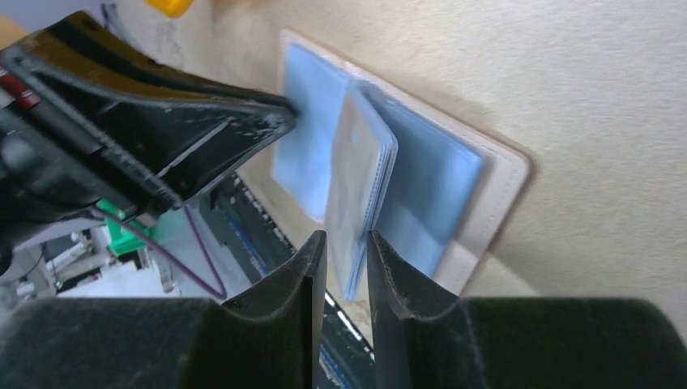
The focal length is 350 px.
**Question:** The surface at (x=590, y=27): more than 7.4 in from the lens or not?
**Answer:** No

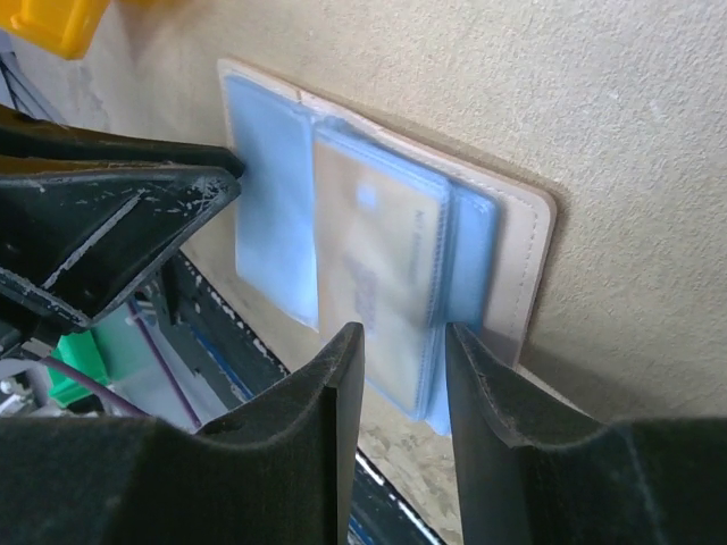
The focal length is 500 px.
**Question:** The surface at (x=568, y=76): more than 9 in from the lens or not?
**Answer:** No

